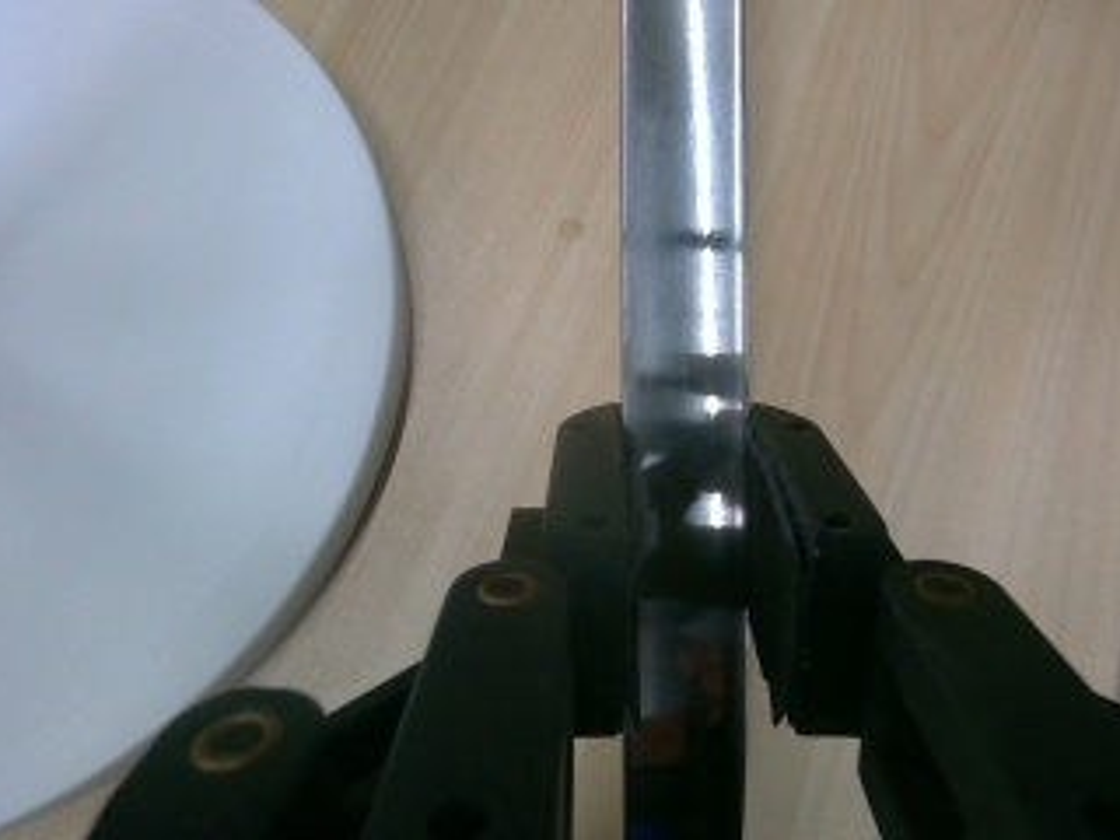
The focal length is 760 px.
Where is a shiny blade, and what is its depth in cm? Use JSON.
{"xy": [694, 652], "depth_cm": 9.0}
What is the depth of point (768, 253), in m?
0.189
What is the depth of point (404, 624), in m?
0.161
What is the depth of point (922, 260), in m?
0.192
